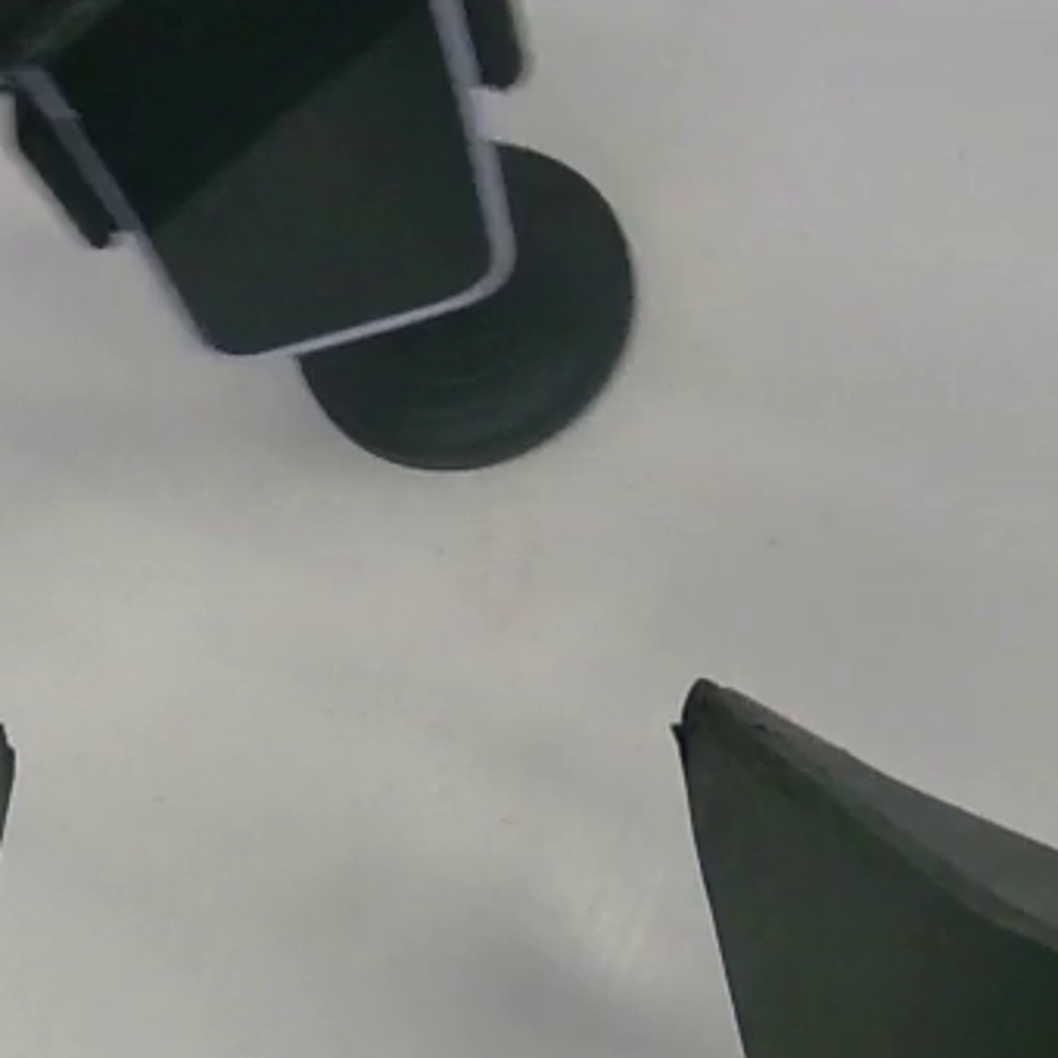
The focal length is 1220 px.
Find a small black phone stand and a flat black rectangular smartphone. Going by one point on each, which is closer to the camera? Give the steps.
Small black phone stand: pixel (493, 346), depth ≈ 37.4 cm
Flat black rectangular smartphone: pixel (322, 154), depth ≈ 22.4 cm
Depths: 22.4 < 37.4
Closer: flat black rectangular smartphone
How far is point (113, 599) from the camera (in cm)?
40.7
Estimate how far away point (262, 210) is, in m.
0.232
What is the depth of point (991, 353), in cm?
35.1
